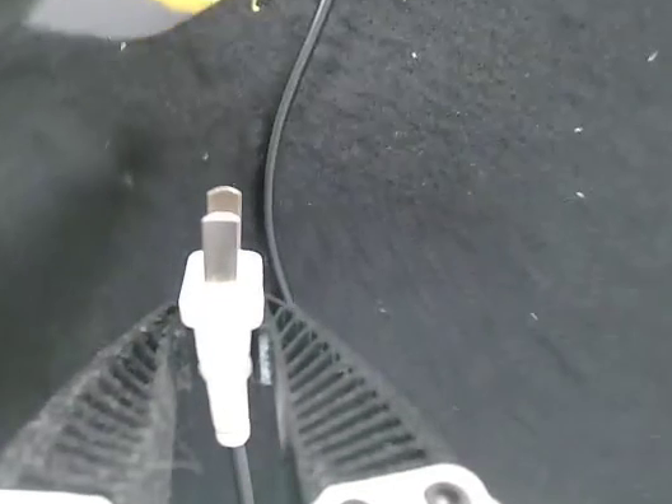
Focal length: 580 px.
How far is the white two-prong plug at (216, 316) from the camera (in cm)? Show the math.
True size ≈ 1.7 cm
Endpoints: (181, 316), (262, 316)
Size in pixels = 262 − 181 = 81 px
Distance from the camera = focal length × true size ÷ size in pixels = 580 × 1.7 ÷ 81 = 12.2 cm
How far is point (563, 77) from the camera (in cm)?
20.3
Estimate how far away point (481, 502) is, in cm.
7.4
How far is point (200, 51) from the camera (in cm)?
17.1
